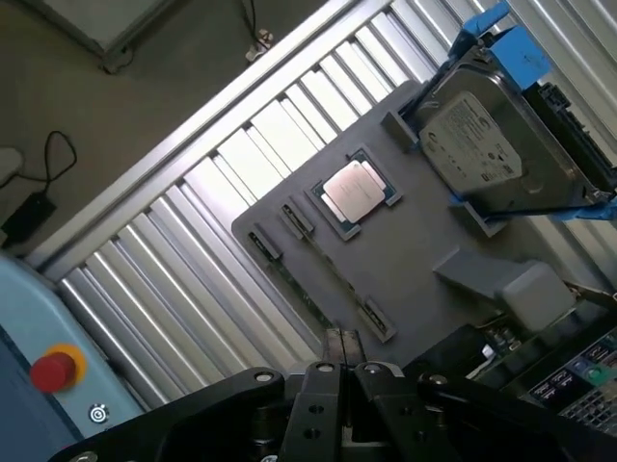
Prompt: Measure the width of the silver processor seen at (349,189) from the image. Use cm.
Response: I'd estimate 4.7 cm.

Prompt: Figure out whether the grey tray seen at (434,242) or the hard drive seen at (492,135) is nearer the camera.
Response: The hard drive is nearer the lens.

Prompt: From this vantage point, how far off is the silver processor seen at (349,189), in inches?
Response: I'd say 12.5 in.

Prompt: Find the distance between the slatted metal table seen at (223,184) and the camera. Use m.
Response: Its depth is about 0.341 m.

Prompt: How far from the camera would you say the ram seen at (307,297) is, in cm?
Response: 33.7 cm or so.

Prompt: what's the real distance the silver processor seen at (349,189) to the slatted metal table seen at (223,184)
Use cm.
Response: ~11.4 cm

